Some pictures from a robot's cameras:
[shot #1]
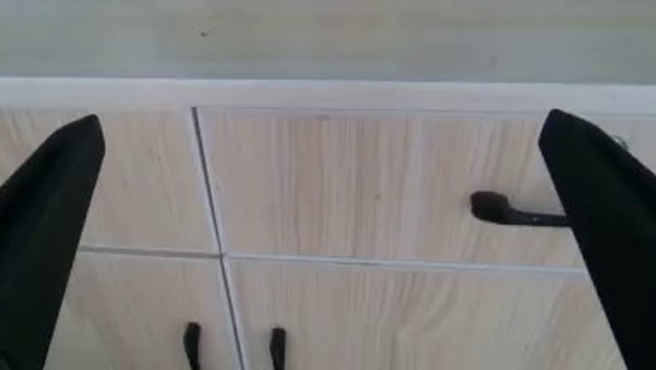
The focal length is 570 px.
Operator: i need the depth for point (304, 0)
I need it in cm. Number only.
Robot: 37.7
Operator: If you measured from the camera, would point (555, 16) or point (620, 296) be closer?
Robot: point (620, 296)
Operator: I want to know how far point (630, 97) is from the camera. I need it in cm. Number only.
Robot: 31.7
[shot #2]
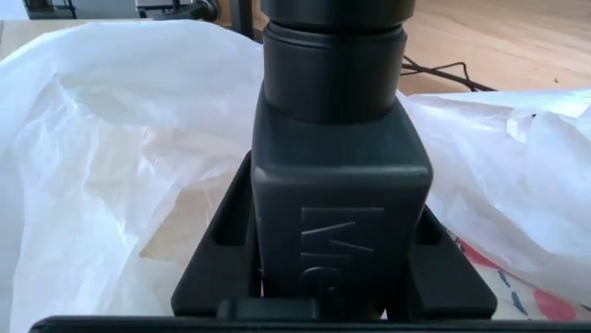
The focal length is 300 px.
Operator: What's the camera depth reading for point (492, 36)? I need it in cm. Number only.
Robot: 33.4
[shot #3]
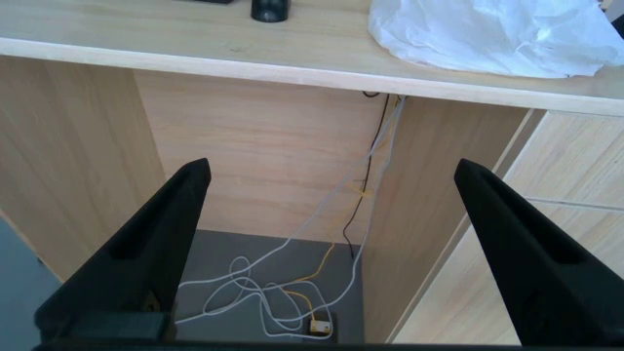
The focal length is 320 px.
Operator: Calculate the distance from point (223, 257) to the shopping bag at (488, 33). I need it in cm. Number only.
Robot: 99.3
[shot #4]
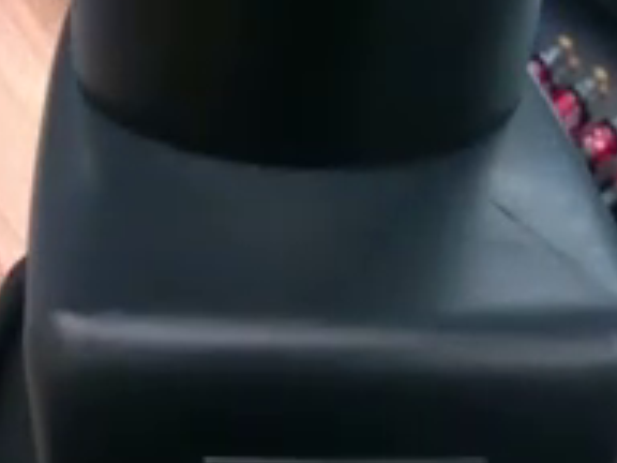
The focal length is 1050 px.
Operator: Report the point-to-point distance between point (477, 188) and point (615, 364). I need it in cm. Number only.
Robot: 1.5
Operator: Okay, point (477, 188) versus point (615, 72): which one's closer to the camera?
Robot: point (477, 188)
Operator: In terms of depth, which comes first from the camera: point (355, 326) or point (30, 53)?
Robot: point (355, 326)
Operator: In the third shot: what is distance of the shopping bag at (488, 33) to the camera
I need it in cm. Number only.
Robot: 27.2
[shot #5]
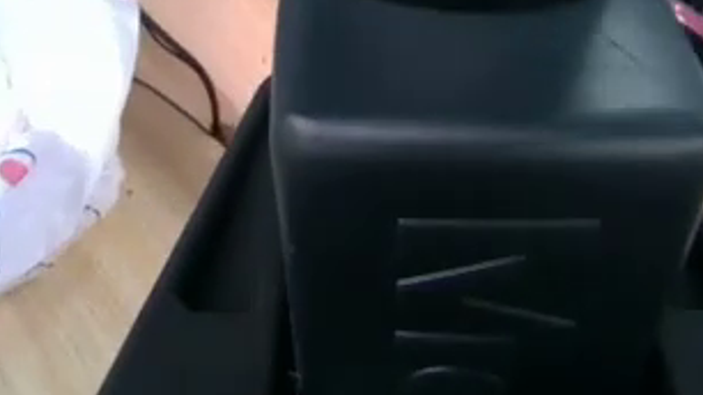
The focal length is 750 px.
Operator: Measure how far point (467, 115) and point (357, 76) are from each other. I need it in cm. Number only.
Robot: 1.0
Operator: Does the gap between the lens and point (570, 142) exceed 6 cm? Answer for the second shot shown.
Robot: yes
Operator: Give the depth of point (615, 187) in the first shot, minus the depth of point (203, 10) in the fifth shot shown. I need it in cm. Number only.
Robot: -49.5
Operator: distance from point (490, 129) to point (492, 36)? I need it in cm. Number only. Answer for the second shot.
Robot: 24.3
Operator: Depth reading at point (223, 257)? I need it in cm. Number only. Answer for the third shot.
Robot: 107.3
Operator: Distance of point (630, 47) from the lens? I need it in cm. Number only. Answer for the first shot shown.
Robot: 33.6
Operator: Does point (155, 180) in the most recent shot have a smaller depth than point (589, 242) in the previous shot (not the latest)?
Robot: no
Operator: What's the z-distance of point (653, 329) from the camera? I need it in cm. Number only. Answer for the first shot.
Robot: 8.9
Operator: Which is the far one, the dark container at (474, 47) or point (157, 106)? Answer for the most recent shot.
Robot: point (157, 106)
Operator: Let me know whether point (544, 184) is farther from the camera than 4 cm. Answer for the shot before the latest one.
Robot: yes
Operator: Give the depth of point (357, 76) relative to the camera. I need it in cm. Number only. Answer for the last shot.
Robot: 6.2
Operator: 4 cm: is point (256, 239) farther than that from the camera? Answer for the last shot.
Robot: yes
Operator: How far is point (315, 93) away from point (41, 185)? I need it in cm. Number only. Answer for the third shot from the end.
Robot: 57.0
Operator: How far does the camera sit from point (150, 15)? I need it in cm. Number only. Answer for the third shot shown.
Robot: 37.7
